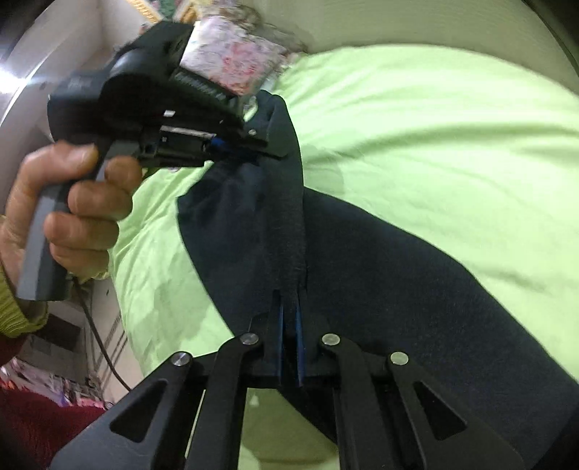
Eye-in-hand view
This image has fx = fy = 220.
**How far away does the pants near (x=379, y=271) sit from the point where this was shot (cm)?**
12.9 centimeters

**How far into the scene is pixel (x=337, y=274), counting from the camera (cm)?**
13.7 centimeters

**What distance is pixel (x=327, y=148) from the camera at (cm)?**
23.7 centimeters

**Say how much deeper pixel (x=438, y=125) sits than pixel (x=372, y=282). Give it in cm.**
3.7 centimeters

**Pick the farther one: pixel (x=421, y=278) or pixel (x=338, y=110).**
Pixel (x=338, y=110)

